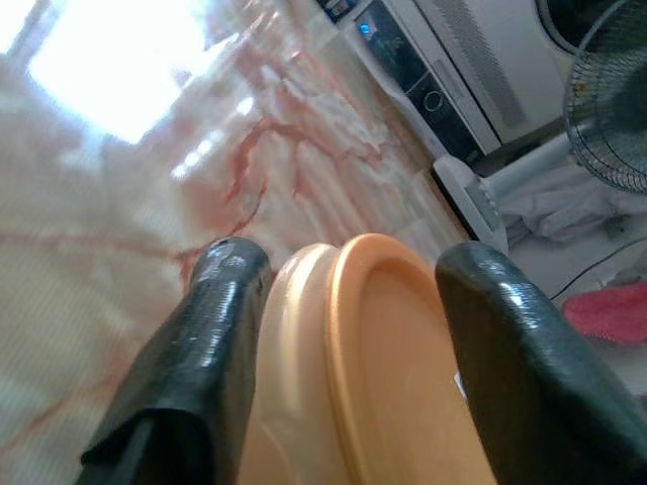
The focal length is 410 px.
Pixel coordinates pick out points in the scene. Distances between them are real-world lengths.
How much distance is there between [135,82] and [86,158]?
0.06 metres

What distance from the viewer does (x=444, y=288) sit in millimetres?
99

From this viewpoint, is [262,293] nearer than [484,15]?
Yes

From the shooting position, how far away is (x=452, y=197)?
0.71 meters

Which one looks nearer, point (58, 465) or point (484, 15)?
point (58, 465)

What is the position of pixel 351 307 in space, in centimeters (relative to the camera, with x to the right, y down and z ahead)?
(0.5, 1.7, 11.1)

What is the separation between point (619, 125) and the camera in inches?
25.59

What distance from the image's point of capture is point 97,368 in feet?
0.33

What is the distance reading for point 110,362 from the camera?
102mm

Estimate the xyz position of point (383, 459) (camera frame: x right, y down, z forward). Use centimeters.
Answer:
(1.2, 4.9, 9.4)

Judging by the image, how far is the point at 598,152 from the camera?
26.28 inches

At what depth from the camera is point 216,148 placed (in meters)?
0.20

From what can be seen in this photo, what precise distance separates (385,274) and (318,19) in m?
0.58

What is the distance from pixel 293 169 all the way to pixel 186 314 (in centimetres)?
19.1

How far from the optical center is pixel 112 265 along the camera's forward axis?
0.388ft

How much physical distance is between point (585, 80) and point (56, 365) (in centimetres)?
77.0

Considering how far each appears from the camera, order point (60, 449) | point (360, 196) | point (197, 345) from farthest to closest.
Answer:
1. point (360, 196)
2. point (60, 449)
3. point (197, 345)
